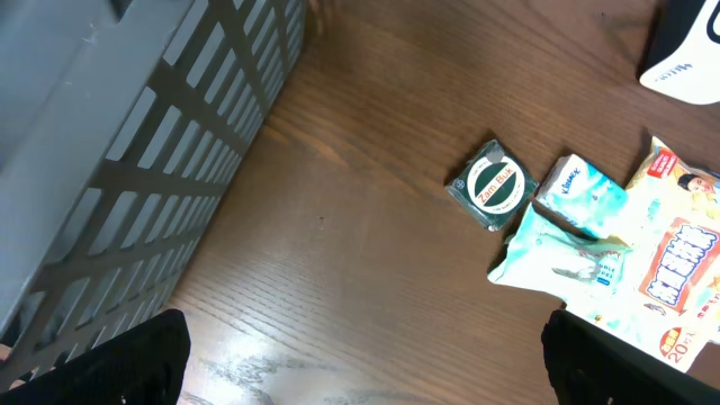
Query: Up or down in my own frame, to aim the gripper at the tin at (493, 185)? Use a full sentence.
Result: For pointing at the tin at (493, 185), the required vertical shift in gripper coordinates is down.
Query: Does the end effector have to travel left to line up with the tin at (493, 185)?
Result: no
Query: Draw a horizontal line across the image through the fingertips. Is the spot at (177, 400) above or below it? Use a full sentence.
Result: The spot at (177, 400) appears below the fingertips in the image.
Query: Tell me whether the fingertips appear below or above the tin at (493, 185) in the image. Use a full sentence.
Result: In the image, the fingertips are below the tin at (493, 185).
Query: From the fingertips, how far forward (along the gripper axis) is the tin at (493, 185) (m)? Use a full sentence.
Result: Along the tool axis, the tin at (493, 185) sits beyond the tool tip by 0.244 m.
